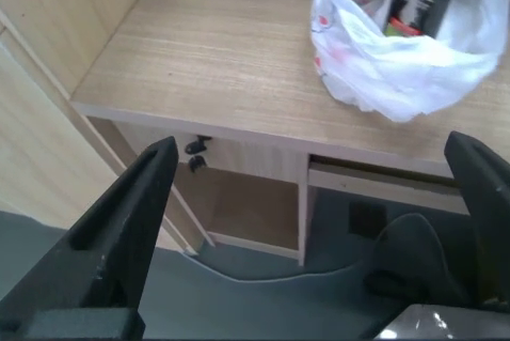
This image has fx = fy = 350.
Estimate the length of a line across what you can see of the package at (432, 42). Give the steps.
Physical size ≈ 22.4 cm
Edges: (313, 42), (506, 42)
Apparent size = 506 - 313 = 193 px
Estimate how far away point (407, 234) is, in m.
1.07
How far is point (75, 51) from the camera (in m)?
0.46
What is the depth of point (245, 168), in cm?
54.1
